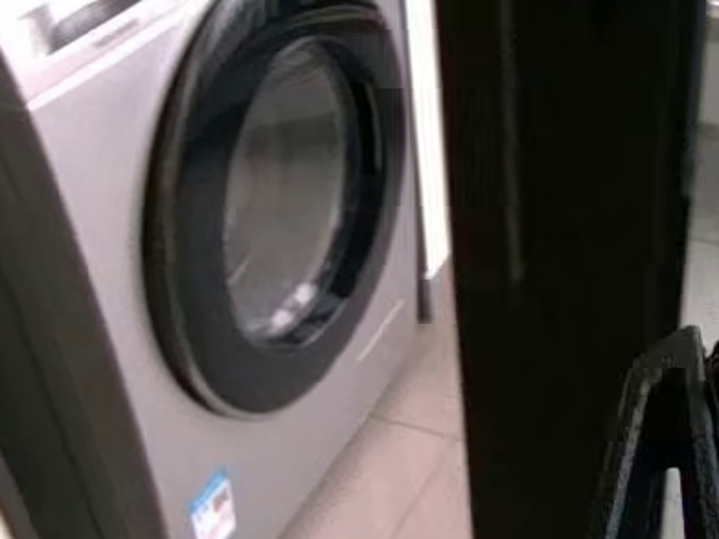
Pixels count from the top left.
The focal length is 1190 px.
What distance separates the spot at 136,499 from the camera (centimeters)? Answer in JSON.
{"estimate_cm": 131.7}
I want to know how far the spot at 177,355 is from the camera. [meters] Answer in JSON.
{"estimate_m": 1.262}
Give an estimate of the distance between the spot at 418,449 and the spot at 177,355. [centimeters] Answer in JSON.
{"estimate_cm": 53.9}
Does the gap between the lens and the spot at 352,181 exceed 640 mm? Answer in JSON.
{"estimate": true}
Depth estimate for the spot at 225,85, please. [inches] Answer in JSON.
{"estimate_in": 49.5}
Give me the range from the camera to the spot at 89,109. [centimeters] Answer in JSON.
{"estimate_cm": 111.2}
